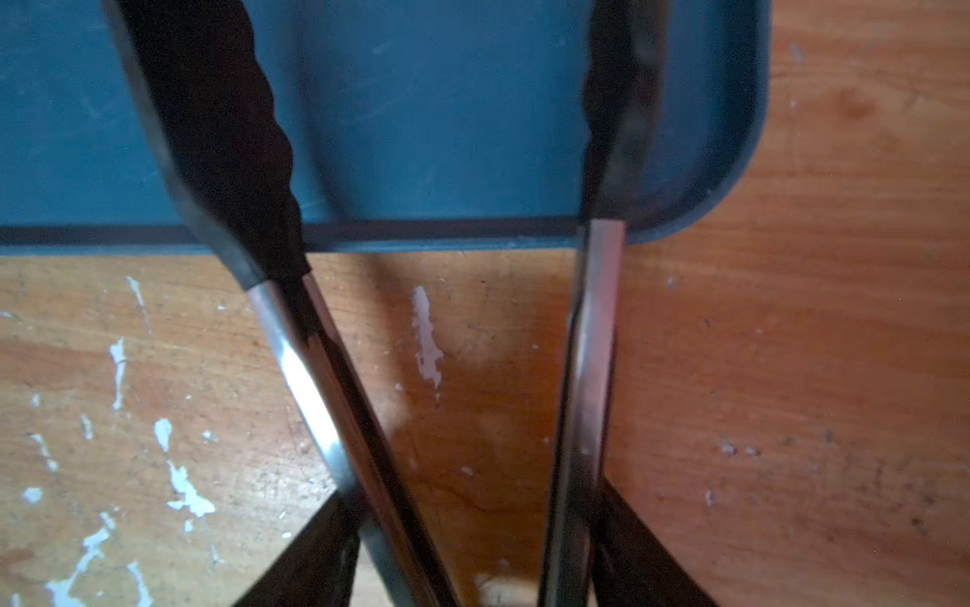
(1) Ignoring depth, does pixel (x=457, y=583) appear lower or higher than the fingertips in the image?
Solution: In the image, pixel (x=457, y=583) appears lower than the fingertips.
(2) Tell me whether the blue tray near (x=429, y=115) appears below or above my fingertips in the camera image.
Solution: The blue tray near (x=429, y=115) appears above the fingertips in the camera image.
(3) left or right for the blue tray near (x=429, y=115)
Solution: Easy: left.
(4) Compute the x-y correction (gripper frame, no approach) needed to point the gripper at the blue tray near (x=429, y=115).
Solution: It's 0.6 in to the left and 3.4 in up in the gripper's frame.
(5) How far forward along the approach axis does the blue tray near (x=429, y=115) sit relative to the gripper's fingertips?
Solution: About 1.9 in, forward only.
